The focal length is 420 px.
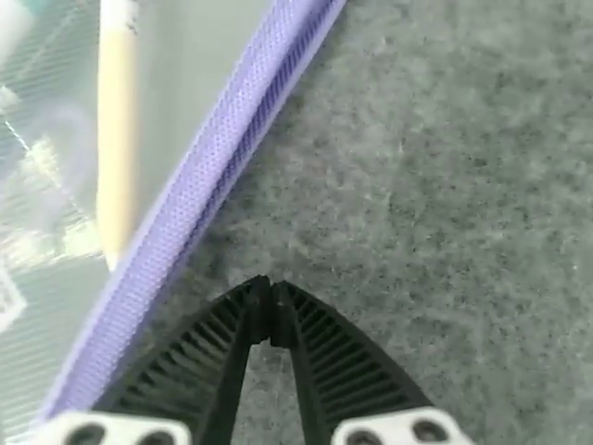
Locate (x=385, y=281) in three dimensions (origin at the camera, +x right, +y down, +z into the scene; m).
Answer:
(0.027, 0.019, 0.139)

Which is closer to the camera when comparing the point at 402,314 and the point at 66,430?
the point at 66,430

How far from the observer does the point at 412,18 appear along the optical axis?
14.8cm

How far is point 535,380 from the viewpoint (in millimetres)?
134

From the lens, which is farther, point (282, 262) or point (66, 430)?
point (282, 262)

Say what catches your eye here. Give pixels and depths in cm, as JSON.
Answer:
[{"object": "cream pencil", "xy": [116, 130], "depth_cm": 13.4}]

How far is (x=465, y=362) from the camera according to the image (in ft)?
0.444

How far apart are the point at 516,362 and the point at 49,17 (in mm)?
201

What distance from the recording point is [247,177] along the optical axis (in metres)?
0.143

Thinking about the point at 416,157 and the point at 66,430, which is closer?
the point at 66,430

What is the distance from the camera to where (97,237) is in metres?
0.142

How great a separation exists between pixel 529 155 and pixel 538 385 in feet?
0.247

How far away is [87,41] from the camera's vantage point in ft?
0.493

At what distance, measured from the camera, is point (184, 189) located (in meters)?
0.122

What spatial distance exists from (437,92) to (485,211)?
0.145 ft

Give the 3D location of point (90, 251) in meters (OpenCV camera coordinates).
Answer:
(-0.073, 0.010, 0.143)

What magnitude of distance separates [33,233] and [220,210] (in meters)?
0.065

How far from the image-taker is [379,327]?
0.137 meters
